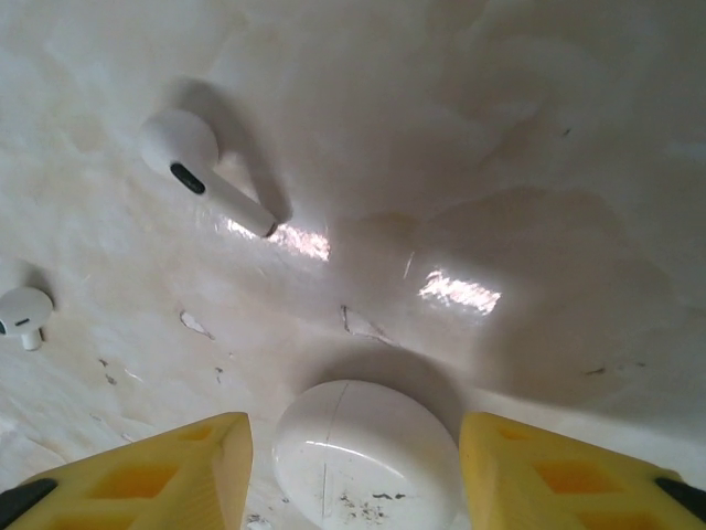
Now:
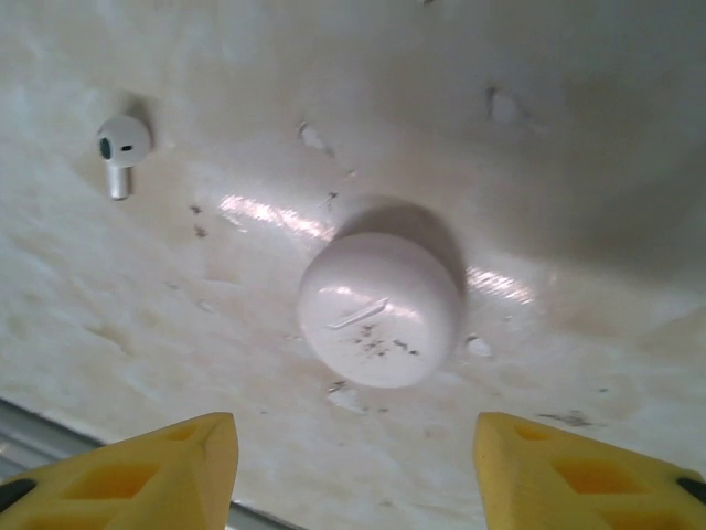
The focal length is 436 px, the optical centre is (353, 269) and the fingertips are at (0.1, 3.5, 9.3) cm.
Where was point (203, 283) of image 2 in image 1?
[121, 419]
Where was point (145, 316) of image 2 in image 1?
[78, 438]
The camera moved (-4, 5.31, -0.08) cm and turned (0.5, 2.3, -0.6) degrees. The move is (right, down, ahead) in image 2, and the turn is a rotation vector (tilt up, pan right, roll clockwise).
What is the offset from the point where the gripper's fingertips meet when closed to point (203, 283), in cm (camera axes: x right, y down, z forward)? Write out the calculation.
Same point in image 1: (121, 419)
Lens distortion: small
Without the rotation = (121, 419) rotated by (-0.5, -2.3, 0.6) degrees = (96, 424)
Shift in y = 424 − 283 = 141 px
Pixels from centre = 424 − 269 = 155 px
Depth = (focal length × move down − pixels from centre × move ahead) / shift = (436 × 5.31 − 155 × (-0.08)) / 141 = (2315.16 − (-12.4)) / 141 = 2327.56 / 141 = 16.5 cm
Right of the camera = (x − centre x) × depth / focal length = (203 − 353) × 16.5 / 436 = -5.7 cm
Down from the camera = (y − centre y) × depth / focal length = (283 − 269) × 16.5 / 436 = 0.5 cm
Offset = (right, down, depth) − fingertips = (-5.7, 0.5, 16.5) − (0.1, 3.5, 9.3) = (-5.8, -3.0, 7.2) cm
Is that point where the fingertips would close? no
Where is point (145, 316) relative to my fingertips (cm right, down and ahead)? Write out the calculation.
Same point in image 1: (78, 438)
Lens distortion: small
Without the rotation = (78, 438) rotated by (-0.5, -2.3, 0.6) degrees = (50, 444)
Shift in y = 444 − 316 = 128 px
Pixels from centre = 444 − 269 = 175 px
Depth = (focal length × move down − pixels from centre × move ahead) / shift = (436 × 5.31 − 175 × (-0.08)) / 128 = (2315.16 − (-14)) / 128 = 2329.16 / 128 = 18.2 cm
Right of the camera = (x − centre x) × depth / focal length = (145 − 353) × 18.2 / 436 = -8.7 cm
Down from the camera = (y − centre y) × depth / focal length = (316 − 269) × 18.2 / 436 = 2.0 cm
Offset = (right, down, depth) − fingertips = (-8.7, 2.0, 18.2) − (0.1, 3.5, 9.3) = (-8.8, -1.5, 8.9) cm
Is that point where the fingertips would close? no
